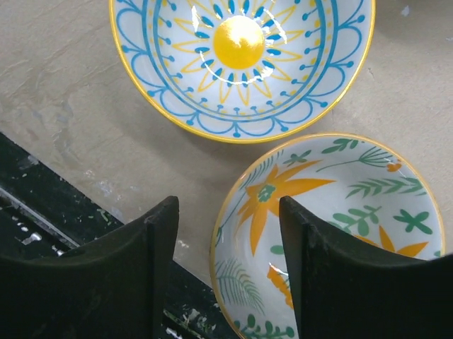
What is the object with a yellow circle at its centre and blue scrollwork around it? It is a decorated bowl.
Is the gripper pointing at the sun bowl seen at (241, 63) tightly enough, meaning within 0.8 inches? No.
Looking at the gripper, is the leaf bowl seen at (340, 205) off to its left or its right? Right.
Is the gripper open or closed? It is open.
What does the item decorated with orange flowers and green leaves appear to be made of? Glazed ceramic
